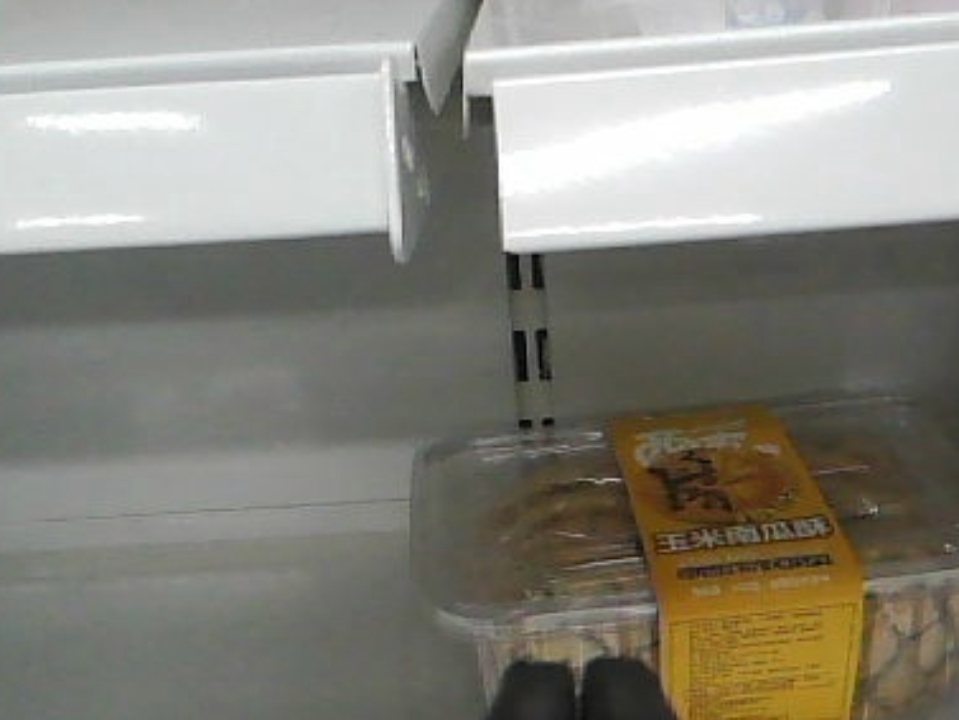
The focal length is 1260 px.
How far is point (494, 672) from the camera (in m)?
0.466
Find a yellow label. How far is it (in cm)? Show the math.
Position in the image: (716, 568)
Edge pixels: (657, 597), (859, 555)
Apparent span = sqrt((859 - 657)^2 + (597 - 555)^2) = 206 px
True span: about 7.3 cm
Distance = focal length * true span / apparent span = 1260 * 7.3 / 206 = 44.7 cm
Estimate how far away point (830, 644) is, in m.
0.447
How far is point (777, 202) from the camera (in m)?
0.208
